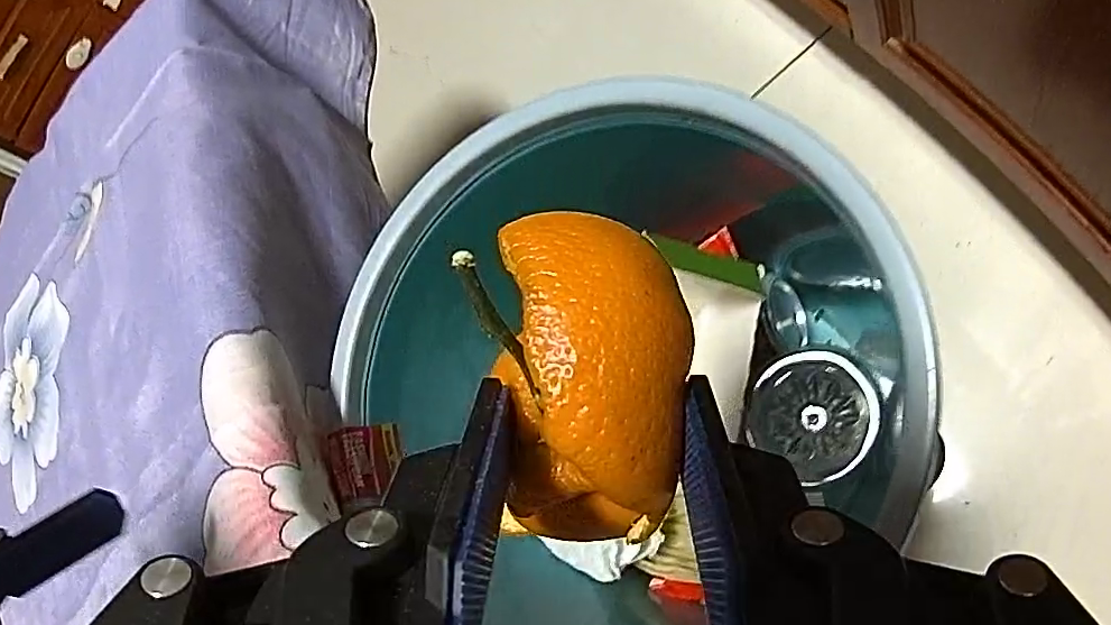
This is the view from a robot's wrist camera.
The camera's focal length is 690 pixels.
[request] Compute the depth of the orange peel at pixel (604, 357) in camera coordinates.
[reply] 10.7 cm.
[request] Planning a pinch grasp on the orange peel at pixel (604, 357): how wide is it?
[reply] 3.3 cm.
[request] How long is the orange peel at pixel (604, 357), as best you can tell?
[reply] 5.9 cm.
